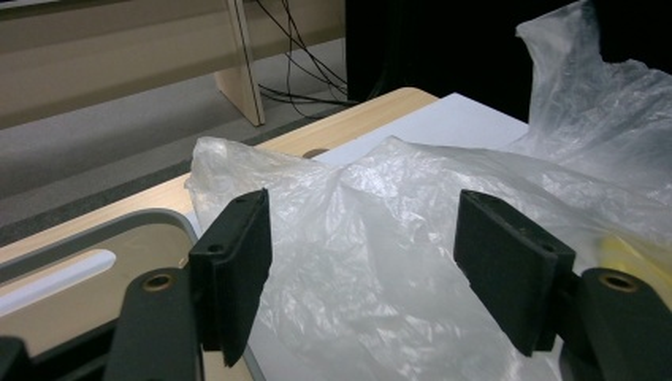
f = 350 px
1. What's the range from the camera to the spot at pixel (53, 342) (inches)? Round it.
10 inches
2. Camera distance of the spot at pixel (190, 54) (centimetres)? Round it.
145 centimetres
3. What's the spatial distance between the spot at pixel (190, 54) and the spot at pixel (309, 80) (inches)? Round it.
33 inches
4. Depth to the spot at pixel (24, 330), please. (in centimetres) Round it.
23 centimetres
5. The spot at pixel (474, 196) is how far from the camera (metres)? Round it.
0.10 metres
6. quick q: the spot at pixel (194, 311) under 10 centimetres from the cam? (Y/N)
Y
